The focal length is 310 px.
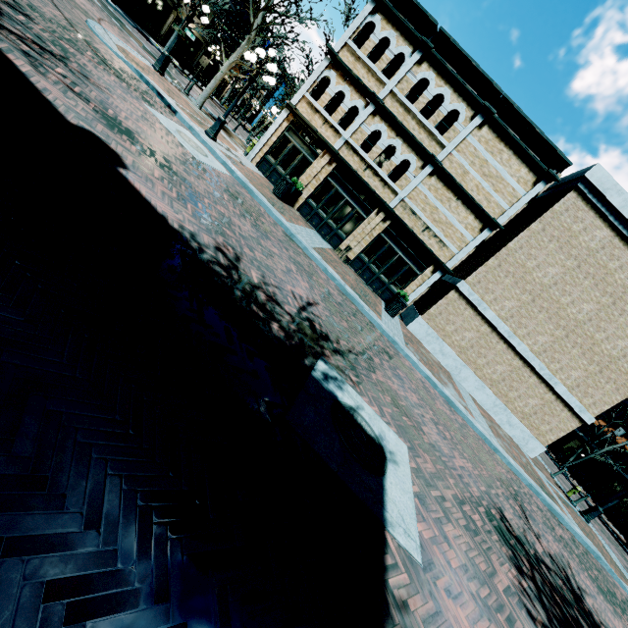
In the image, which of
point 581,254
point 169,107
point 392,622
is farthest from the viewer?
point 581,254

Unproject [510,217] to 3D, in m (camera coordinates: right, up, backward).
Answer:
(9.17, 4.51, -14.64)

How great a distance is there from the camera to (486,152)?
46.2 ft

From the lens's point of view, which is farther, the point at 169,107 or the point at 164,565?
the point at 169,107

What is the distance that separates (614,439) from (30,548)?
37661mm

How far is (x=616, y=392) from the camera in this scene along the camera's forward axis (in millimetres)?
14891

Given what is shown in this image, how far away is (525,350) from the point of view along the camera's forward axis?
15.3 meters

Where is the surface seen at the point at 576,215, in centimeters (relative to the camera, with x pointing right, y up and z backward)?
(1161, 436, -1388)

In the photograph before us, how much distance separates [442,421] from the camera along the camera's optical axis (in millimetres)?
8164

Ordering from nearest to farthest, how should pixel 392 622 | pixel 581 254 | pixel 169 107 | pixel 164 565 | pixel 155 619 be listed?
pixel 155 619, pixel 164 565, pixel 392 622, pixel 169 107, pixel 581 254

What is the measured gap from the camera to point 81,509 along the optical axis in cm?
153

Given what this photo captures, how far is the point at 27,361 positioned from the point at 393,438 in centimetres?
464

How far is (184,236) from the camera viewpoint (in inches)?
179

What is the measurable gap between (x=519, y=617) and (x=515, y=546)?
2.06 metres

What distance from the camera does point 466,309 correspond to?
15578 mm

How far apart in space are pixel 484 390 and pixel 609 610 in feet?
30.9

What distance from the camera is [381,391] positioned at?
6219 mm

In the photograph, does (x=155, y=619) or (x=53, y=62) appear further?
(x=53, y=62)

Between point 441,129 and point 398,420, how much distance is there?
1424 centimetres

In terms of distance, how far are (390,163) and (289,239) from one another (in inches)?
318

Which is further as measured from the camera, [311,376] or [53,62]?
[53,62]

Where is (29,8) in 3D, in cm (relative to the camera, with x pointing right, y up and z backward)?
(-622, 669, -687)

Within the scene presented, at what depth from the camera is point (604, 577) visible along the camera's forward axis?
31.3ft
